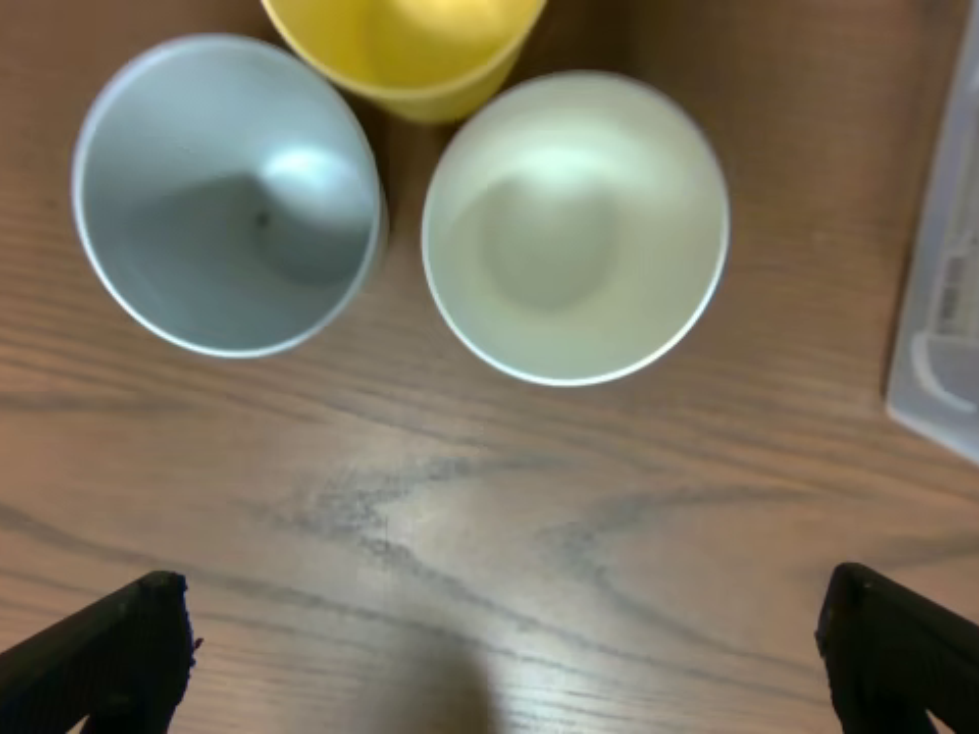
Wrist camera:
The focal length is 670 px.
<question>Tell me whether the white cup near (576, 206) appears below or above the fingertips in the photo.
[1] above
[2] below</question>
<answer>[1] above</answer>
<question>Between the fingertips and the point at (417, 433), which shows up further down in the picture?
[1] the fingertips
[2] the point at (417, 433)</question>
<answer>[1] the fingertips</answer>
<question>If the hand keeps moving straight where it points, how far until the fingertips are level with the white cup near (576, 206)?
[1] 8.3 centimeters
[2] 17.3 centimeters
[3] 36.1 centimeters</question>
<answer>[2] 17.3 centimeters</answer>
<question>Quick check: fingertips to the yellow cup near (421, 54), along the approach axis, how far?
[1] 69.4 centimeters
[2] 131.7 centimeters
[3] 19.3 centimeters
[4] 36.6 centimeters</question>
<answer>[3] 19.3 centimeters</answer>
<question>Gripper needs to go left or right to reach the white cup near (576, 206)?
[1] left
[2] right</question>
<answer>[2] right</answer>
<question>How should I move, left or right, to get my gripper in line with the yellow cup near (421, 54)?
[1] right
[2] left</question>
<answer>[2] left</answer>
